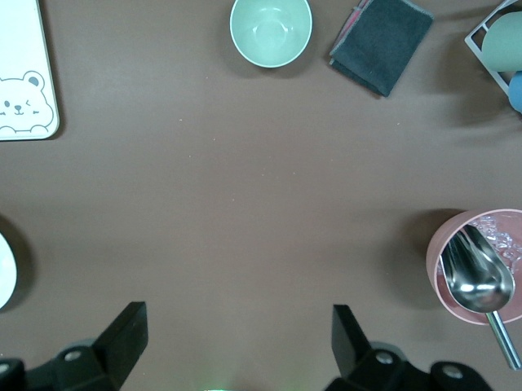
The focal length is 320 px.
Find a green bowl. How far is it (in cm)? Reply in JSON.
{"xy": [271, 30], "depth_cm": 50.2}
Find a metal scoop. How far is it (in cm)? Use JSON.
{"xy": [481, 283], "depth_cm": 51.6}
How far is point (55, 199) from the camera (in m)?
0.571
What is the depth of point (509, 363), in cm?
50.0
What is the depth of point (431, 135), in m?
0.542
